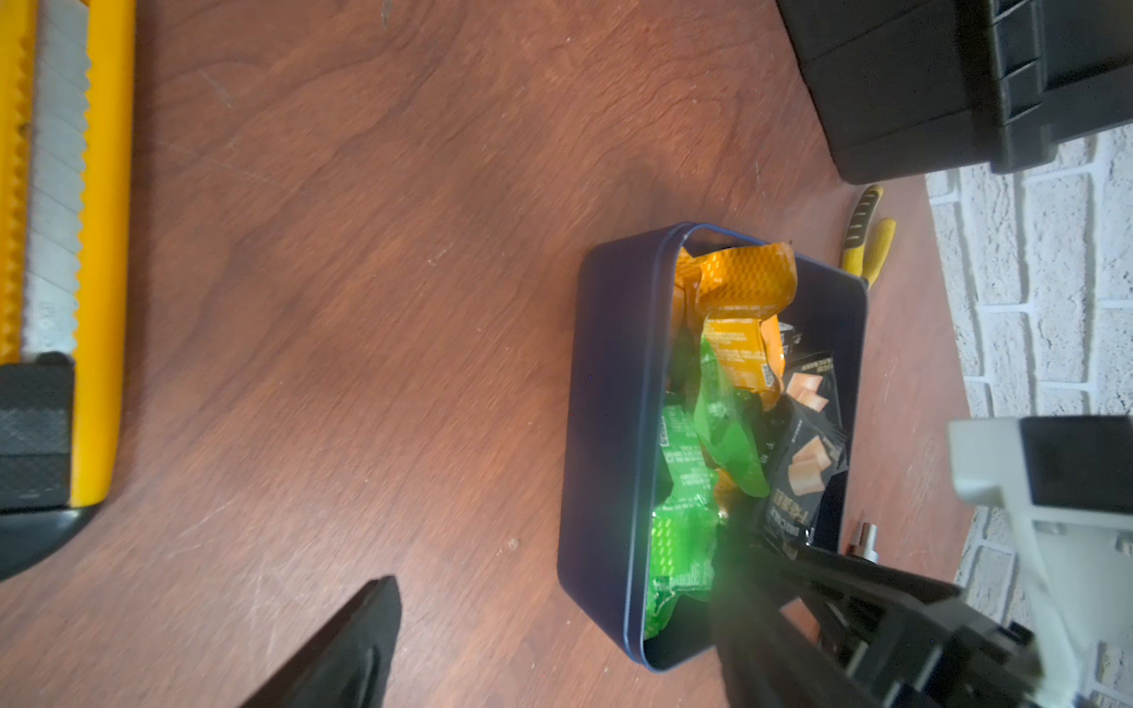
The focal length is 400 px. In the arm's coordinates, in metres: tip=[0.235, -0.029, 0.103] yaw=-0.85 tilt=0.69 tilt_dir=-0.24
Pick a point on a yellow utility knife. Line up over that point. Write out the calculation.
Yellow utility knife: at (91, 245)
Spot straight below the gripper: (441, 468)
Gap right in the image ~ -0.093 m
Gap up in the image ~ 0.079 m
Image right, in the arm's axes = (cos(yaw), sin(yaw)) = (cos(-0.85), sin(-0.85)) = (0.660, -0.751)
Image up, in the arm's axes = (-sin(yaw), cos(yaw)) = (0.751, 0.660)
Move = gap right * image right + gap up * image up = -0.093 * (0.660, -0.751) + 0.079 * (0.751, 0.660) = (-0.002, 0.122) m
Goal = tip + move = (0.235, -0.029) + (-0.002, 0.122) = (0.233, 0.093) m
Distance to move = sqrt((-0.002)**2 + 0.122**2) = 0.122 m
Lined up already (within 0.02 m)? 0.122 >= 0.02, so no
